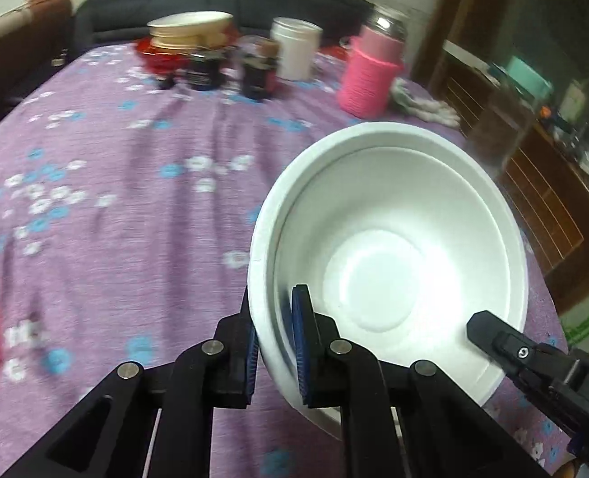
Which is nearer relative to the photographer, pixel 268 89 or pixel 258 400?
pixel 258 400

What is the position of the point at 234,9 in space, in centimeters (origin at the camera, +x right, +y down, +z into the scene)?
(-27.5, -113.1, 100.5)

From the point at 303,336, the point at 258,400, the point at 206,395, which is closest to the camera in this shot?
the point at 206,395

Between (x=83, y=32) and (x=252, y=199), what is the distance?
1.599m

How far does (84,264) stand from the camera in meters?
0.179

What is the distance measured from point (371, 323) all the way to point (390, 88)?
1.186 ft

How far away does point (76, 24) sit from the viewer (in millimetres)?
786

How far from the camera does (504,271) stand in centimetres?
12.6

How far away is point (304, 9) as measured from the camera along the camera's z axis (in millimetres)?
1071

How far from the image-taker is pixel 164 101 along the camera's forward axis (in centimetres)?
32.6

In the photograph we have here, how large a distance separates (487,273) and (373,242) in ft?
0.245

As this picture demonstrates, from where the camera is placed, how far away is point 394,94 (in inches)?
17.39

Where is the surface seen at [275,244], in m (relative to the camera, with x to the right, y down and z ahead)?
(-0.007, 0.002, 0.105)

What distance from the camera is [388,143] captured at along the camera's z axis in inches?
5.14

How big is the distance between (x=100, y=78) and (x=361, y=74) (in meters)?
0.458

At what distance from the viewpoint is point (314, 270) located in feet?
0.480

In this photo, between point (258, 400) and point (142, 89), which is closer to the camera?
point (258, 400)

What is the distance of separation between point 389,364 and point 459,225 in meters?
0.106

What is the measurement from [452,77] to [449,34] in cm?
31.8

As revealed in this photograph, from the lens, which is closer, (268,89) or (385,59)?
(385,59)

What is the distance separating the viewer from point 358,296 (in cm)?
15.2

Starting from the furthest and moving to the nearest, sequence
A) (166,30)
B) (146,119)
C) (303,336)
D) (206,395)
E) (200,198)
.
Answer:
(166,30)
(146,119)
(200,198)
(303,336)
(206,395)

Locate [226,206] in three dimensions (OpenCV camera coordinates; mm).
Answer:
(-61, -29, 245)
